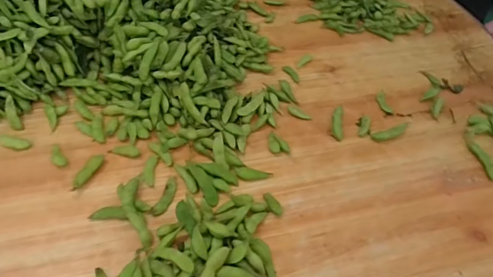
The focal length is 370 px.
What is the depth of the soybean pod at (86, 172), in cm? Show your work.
Edge pixels: (102, 154), (72, 189)
True span ≈ 4.7 cm
Apparent span = sqrt((102 - 72)^2 + (189 - 154)^2) = 46 px
Distance from the camera = focal length * true span / apparent span = 370 * 4.7 / 46 = 37.8 cm
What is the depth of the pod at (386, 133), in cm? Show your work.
Edge pixels: (371, 137), (408, 126)
True span ≈ 4.7 cm
Apparent span = sqrt((408 - 371)^2 + (137 - 126)^2) = 39 px
Distance from the camera = focal length * true span / apparent span = 370 * 4.7 / 39 = 44.6 cm
